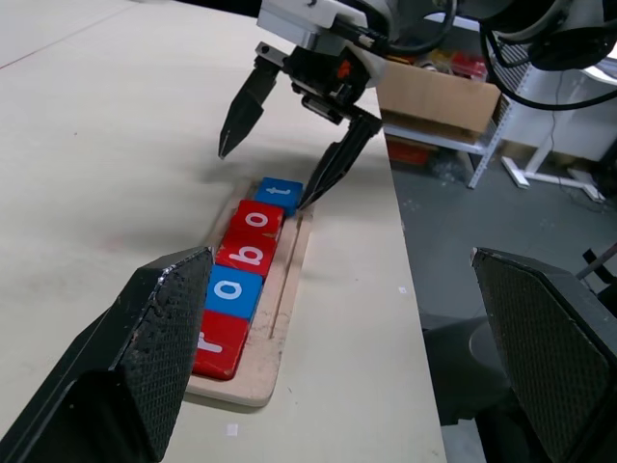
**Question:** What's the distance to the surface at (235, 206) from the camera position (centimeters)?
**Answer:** 28.2 cm

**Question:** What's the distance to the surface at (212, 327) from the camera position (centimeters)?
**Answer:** 19.6 cm

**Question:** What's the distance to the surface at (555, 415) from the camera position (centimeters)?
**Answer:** 6.8 cm

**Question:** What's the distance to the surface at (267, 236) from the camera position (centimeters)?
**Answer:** 25.3 cm

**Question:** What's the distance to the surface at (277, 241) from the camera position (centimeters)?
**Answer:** 25.7 cm

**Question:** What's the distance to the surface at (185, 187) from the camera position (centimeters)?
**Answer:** 29.6 cm

